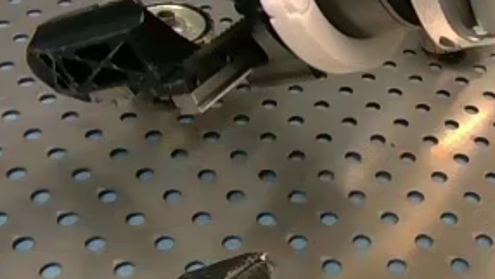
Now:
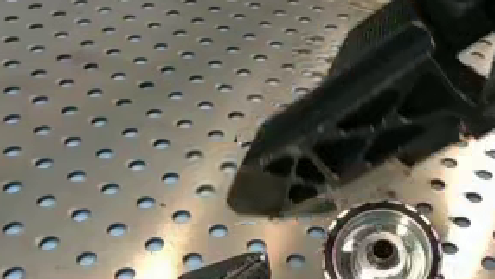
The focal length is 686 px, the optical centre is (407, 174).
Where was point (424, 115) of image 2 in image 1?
moved
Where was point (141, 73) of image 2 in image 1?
hidden
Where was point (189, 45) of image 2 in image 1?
hidden
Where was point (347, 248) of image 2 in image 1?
out of view
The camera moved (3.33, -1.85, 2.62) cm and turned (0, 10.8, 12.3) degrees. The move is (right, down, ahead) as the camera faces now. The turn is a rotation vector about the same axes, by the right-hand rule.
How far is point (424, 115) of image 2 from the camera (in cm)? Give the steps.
Match in image 1: it moved, so can't triangulate
Estimated depth ≈ 16.7 cm
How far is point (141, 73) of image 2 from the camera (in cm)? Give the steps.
Match in image 1: hidden, so can't triangulate
Estimated depth ≈ 30.1 cm
